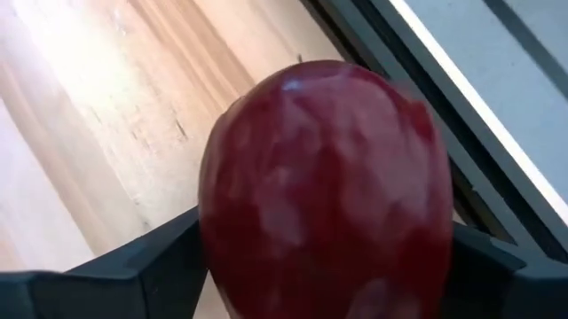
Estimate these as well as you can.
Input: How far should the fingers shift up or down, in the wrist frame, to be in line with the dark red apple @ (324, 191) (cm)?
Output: 3.0 cm up
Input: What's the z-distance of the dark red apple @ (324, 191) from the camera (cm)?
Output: 5.7 cm
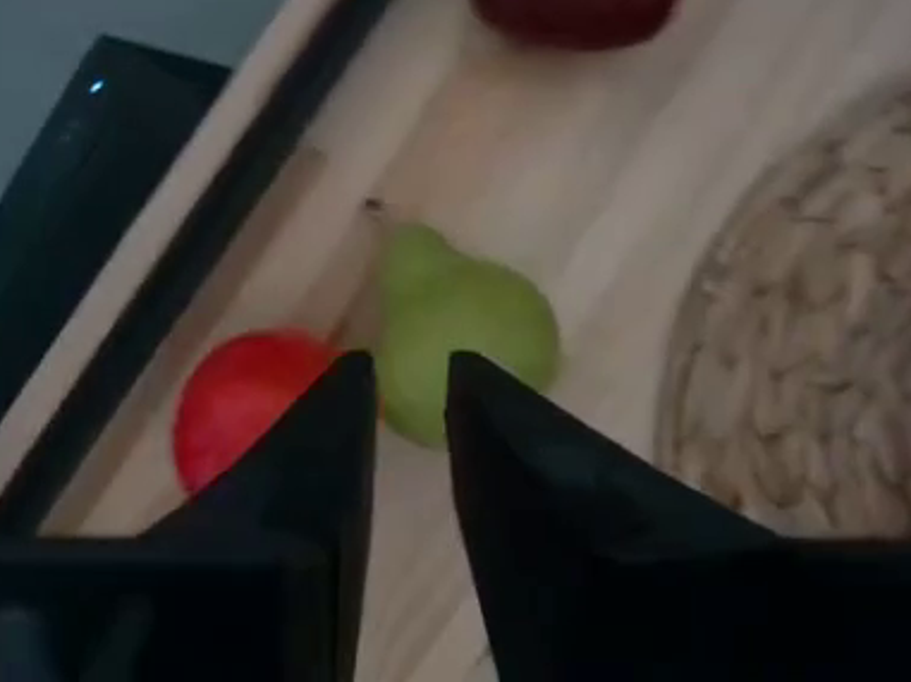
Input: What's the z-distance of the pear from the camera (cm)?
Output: 28.6 cm
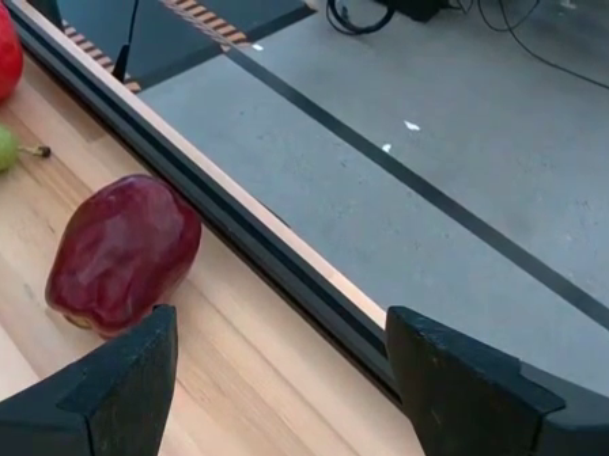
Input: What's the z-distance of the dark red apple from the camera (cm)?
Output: 21.0 cm
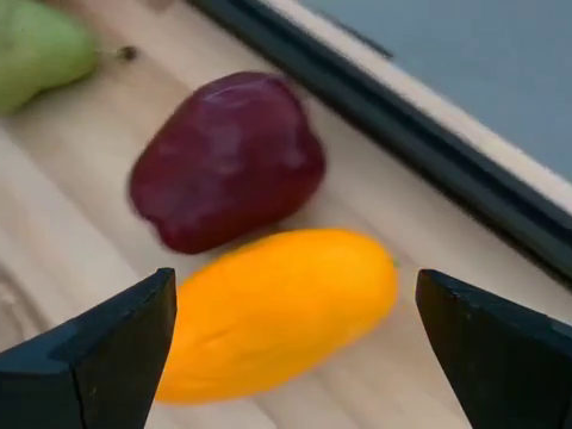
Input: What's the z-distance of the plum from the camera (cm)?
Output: 14.2 cm
